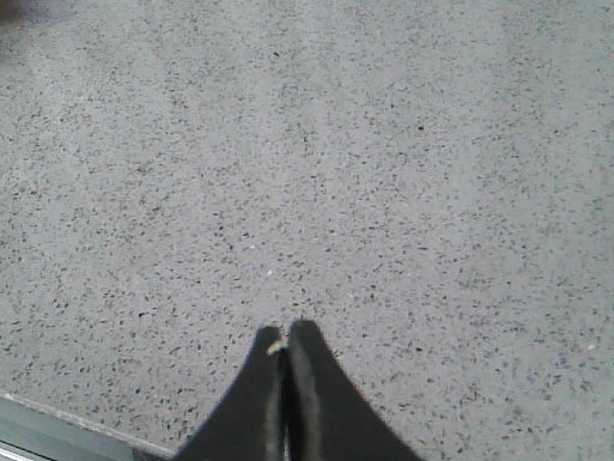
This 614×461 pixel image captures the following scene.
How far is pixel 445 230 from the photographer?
0.301 m

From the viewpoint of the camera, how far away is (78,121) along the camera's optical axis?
0.385 m

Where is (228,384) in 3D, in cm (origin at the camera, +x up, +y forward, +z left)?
(-6.7, 25.8, 3.4)

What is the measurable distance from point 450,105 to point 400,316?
15.3cm

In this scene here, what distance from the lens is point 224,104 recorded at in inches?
15.07

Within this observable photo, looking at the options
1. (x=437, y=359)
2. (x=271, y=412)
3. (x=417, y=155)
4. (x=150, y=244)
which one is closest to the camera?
(x=271, y=412)

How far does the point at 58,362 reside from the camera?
0.272m

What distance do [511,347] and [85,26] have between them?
395mm

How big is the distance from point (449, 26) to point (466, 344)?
0.815 feet

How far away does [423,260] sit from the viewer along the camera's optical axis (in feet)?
0.953

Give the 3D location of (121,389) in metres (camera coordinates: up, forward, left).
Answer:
(-0.070, 0.260, 0.082)

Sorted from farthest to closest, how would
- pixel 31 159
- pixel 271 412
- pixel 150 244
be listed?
1. pixel 31 159
2. pixel 150 244
3. pixel 271 412

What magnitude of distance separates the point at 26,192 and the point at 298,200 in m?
0.164

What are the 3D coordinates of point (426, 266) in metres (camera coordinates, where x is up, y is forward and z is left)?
(-0.017, 0.288, -0.058)

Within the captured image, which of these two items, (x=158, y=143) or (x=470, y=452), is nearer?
(x=470, y=452)

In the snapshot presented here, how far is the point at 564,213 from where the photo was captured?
0.301 metres

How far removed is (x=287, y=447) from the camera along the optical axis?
10.2 cm

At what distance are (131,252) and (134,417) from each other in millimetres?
91

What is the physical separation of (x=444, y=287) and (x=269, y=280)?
0.273 feet

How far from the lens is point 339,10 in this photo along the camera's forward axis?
0.443 m

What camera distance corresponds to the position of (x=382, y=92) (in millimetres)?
375

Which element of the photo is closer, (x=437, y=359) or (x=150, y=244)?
(x=437, y=359)

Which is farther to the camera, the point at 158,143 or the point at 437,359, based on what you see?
the point at 158,143
